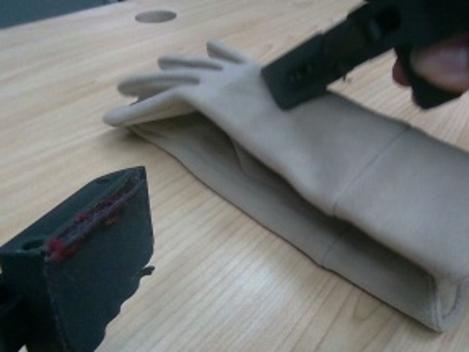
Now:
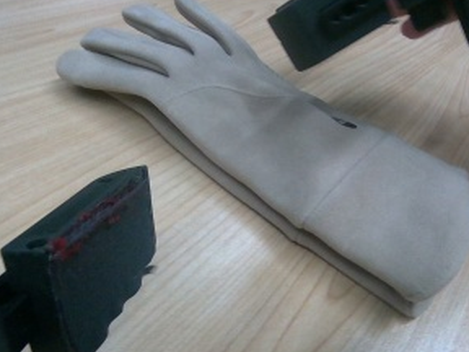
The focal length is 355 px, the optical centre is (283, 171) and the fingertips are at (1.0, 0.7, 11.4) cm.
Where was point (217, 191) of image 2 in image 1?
[246, 222]
